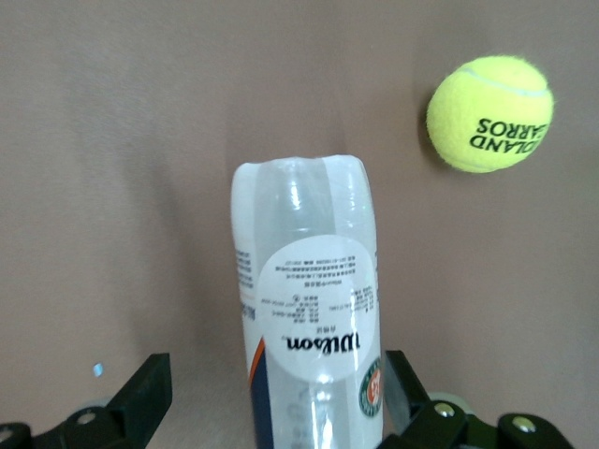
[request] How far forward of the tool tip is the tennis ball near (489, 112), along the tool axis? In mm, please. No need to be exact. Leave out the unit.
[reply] 43
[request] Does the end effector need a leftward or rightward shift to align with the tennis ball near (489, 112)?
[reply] right
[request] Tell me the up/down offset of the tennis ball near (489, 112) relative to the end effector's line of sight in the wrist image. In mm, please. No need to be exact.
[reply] 117 up
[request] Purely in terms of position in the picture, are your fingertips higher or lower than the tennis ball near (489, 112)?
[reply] lower
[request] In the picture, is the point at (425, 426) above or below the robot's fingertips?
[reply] below
